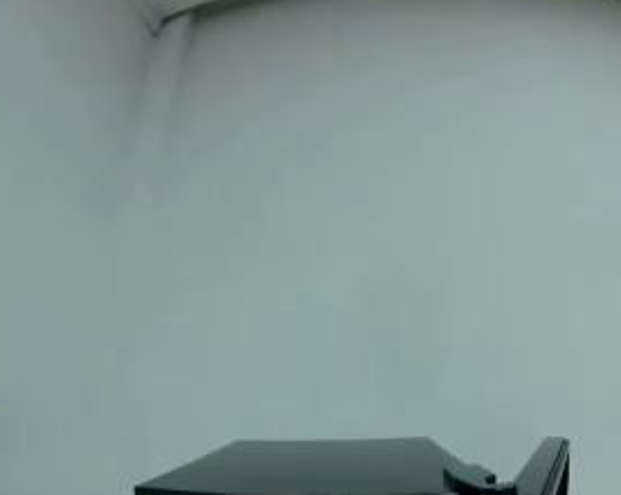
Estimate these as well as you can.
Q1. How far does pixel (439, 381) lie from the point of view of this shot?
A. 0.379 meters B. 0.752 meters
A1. B

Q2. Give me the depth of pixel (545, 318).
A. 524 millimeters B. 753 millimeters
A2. B

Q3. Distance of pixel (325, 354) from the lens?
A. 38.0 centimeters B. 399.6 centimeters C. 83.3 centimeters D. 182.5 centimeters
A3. C

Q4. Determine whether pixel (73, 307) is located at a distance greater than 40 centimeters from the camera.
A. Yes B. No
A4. A

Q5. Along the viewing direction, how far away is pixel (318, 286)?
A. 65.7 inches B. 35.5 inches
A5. B

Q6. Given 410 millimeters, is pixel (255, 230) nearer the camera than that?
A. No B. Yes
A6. A

